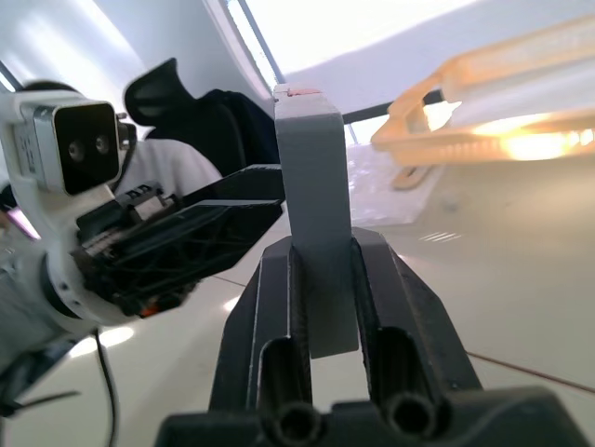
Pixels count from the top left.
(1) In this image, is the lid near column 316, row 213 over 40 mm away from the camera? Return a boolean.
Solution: true
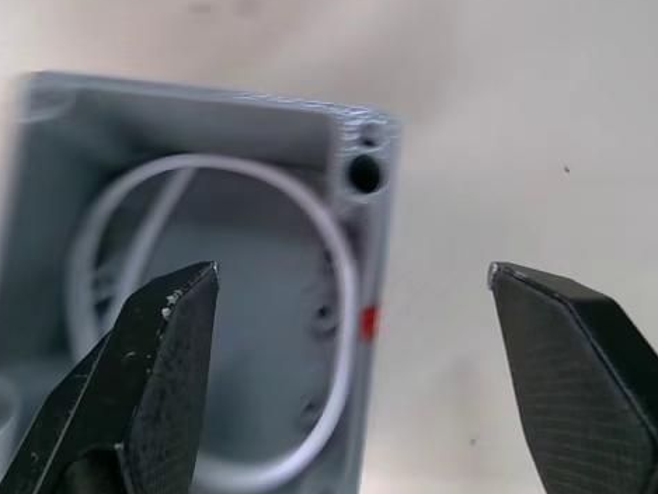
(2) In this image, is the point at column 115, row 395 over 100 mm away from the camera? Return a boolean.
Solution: false
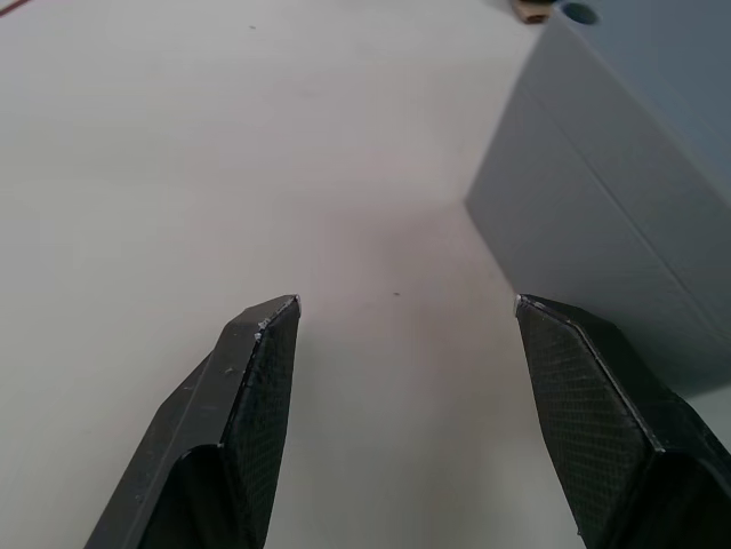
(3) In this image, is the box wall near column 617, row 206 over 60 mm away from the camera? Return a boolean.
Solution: true
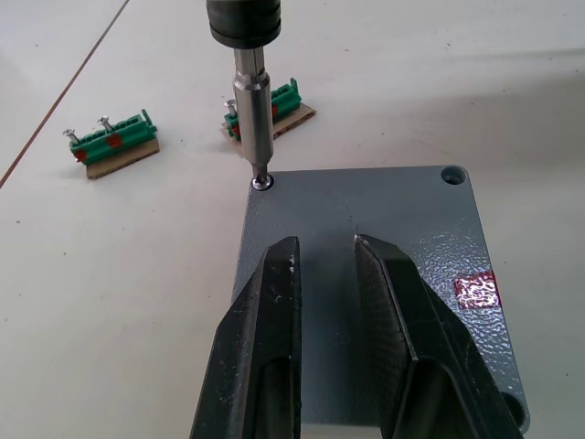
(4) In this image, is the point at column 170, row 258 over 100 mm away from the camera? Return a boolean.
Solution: true
